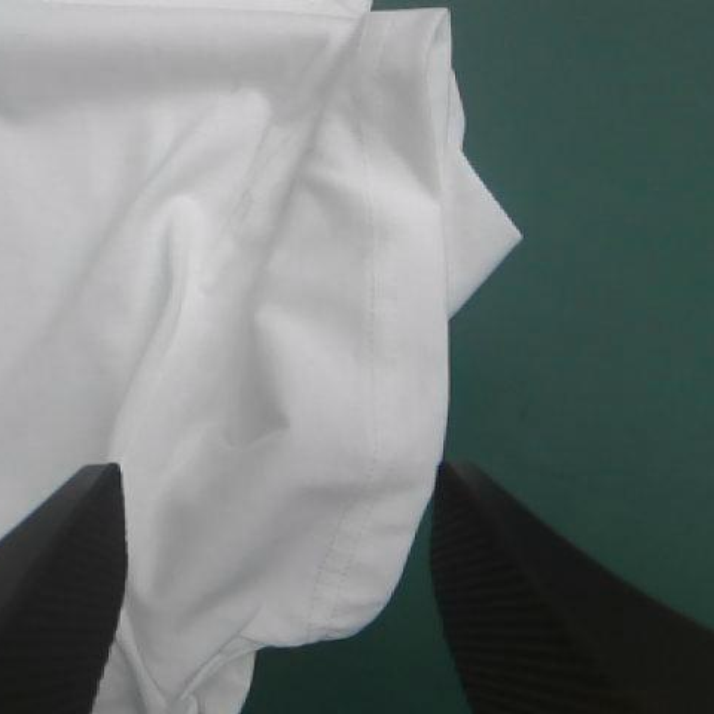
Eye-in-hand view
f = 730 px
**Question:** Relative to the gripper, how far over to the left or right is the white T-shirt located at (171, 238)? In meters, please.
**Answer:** left by 0.03

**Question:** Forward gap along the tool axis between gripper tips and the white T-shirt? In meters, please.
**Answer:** 0.12

